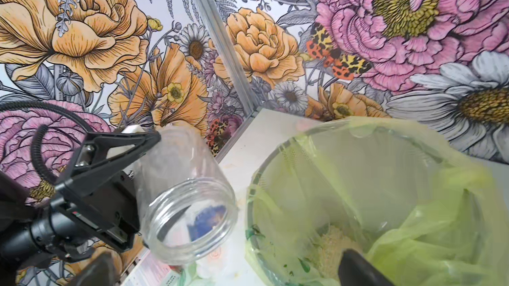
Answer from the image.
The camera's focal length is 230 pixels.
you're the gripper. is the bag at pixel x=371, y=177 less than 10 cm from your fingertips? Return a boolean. false
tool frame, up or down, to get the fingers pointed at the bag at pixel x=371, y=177 down
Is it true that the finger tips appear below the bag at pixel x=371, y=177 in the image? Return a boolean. true
